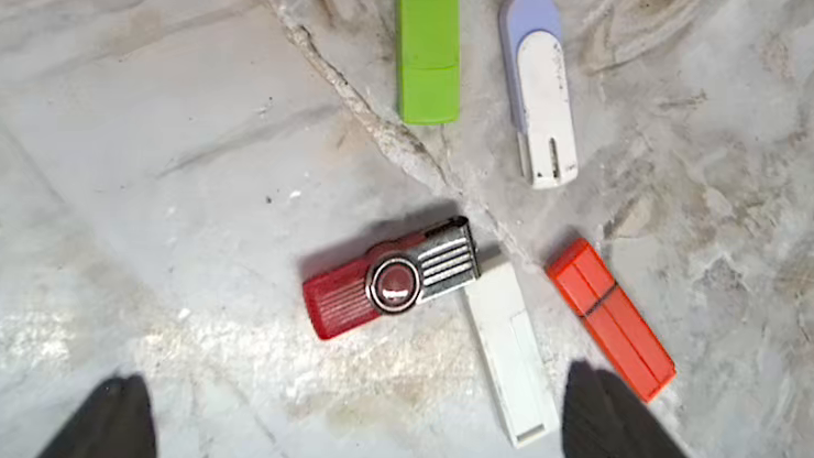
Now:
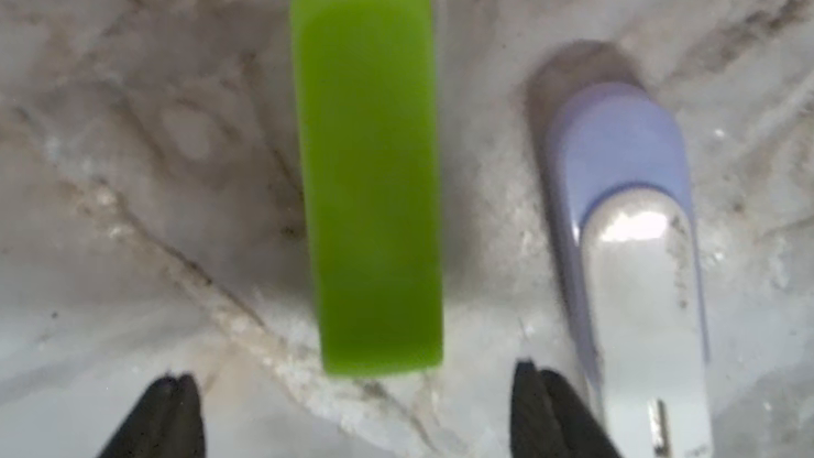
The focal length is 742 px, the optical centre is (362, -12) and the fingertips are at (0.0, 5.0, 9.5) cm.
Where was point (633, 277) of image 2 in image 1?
[539, 72]
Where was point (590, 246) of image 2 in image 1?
[520, 58]
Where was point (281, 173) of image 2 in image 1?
[383, 28]
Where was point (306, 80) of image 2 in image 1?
out of view
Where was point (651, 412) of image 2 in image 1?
[548, 145]
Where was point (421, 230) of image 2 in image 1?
[451, 50]
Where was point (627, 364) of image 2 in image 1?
[537, 117]
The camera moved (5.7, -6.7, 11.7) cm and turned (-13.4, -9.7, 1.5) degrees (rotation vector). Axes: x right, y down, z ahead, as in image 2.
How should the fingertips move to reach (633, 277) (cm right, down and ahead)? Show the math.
Same point in image 1: (539, 72)
Lens distortion: small
Without the rotation = (539, 72) rotated by (13.4, 9.7, -1.5) degrees = (680, -110)
Parallax in y = -110 - 277 = -387 px
Pixels from centre = -110 - (-12) = -98 px
Depth = (focal length * move down - pixels from centre * move ahead) / parallax = (742 * (-6.7) - (-98) * 11.7) / (-387) = (-4971.4 - (-1146.6)) / (-387) = -3824.8 / (-387) = 9.9 cm
Right of the camera ≈ 3.6 cm
Down from the camera ≈ 3.6 cm
From the fingertips = (right, down, depth) - fingertips = (3.6, 3.6, 9.9) - (0.0, 5.0, 9.5) = (3.6, -1.4, 0.4) cm
Is that point where the fingertips would close? maybe
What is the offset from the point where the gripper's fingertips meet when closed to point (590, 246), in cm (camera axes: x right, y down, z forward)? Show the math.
Same point in image 1: (520, 58)
Lens distortion: small
Without the rotation = (520, 58) rotated by (13.4, 9.7, -1.5) degrees = (659, -124)
Parallax in y = -124 - 246 = -370 px
Pixels from centre = -124 - (-12) = -112 px
Depth = (focal length * move down - pixels from centre * move ahead) / parallax = (742 * (-6.7) - (-112) * 11.7) / (-370) = (-4971.4 - (-1310.4)) / (-370) = -3661 / (-370) = 9.9 cm
Right of the camera ≈ 3.0 cm
Down from the camera ≈ 3.2 cm
From the fingertips = (right, down, depth) - fingertips = (3.0, 3.2, 9.9) - (0.0, 5.0, 9.5) = (3.0, -1.8, 0.4) cm
Is that point where the fingertips would close? maybe
